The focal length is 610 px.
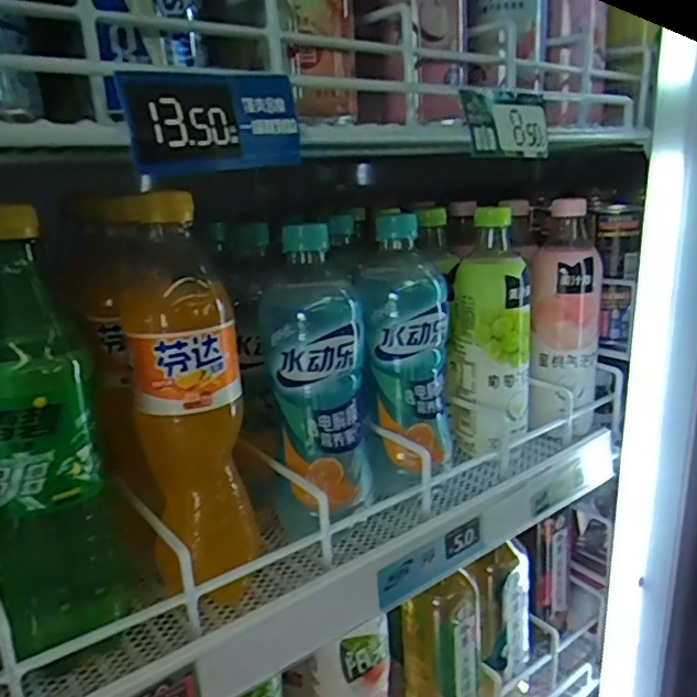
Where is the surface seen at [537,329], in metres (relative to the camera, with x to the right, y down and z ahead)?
(0.173, -0.018, 0.563)

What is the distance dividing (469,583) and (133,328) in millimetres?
371

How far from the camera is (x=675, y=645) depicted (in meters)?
0.752

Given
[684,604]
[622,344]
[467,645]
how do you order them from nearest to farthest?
[467,645] < [622,344] < [684,604]

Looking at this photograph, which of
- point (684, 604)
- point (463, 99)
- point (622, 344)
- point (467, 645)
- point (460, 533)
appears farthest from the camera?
point (684, 604)

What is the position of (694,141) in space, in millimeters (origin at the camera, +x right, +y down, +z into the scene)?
(239, -143, 425)

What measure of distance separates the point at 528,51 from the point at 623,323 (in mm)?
292

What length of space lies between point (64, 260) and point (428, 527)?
1.142ft

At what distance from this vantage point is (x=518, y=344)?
511 millimetres

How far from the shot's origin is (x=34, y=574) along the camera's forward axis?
0.315 meters

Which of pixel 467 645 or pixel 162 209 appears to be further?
pixel 467 645

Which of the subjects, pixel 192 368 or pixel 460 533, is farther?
pixel 460 533

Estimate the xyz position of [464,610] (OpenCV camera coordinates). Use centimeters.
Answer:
(9.8, 22.0, 51.7)

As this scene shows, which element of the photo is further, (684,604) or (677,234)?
(684,604)

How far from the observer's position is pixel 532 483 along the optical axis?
47.6 centimetres

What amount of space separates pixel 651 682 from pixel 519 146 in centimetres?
53.5

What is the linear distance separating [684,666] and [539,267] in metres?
0.579

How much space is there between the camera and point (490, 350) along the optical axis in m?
0.510

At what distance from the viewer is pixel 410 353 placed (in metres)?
0.448

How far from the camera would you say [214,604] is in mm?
375

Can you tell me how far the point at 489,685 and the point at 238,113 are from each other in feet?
1.722

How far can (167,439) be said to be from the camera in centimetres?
35.2

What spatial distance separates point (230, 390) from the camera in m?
0.358
